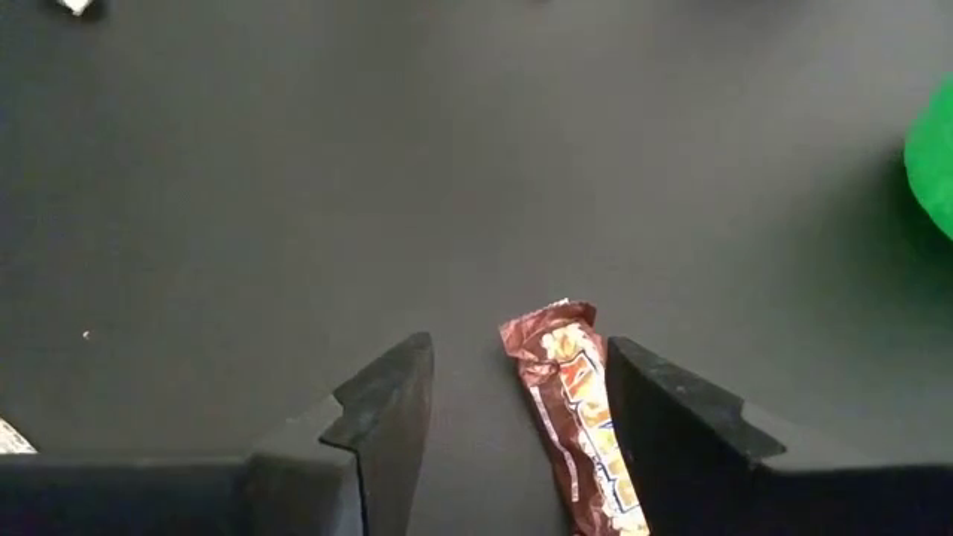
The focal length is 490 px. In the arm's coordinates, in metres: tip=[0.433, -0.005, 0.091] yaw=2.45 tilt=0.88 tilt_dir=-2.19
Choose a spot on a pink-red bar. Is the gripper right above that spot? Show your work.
Pink-red bar: pixel (585, 417)
Going straight down, the gripper lands at: (526, 435)
Offset right in the picture: about 0.021 m
Offset up in the picture: about 0.003 m
Picture right, in the arm's axes = (cos(yaw), sin(yaw)) = (cos(2.45), sin(2.45)) = (-0.770, 0.638)
Picture up, in the arm's axes = (-sin(yaw), cos(yaw)) = (-0.638, -0.770)
Move = offset right * picture right + offset up * picture up = 0.021 * (-0.770, 0.638) + 0.003 * (-0.638, -0.770) = (-0.018, 0.011) m
Target = tip + move = (0.433, -0.005) + (-0.018, 0.011) = (0.415, 0.006) m
Length of the move = sqrt((-0.018)^2 + 0.011^2) = 0.021 m
Lined up (within 0.02 m)? 0.021 >= 0.02, so no
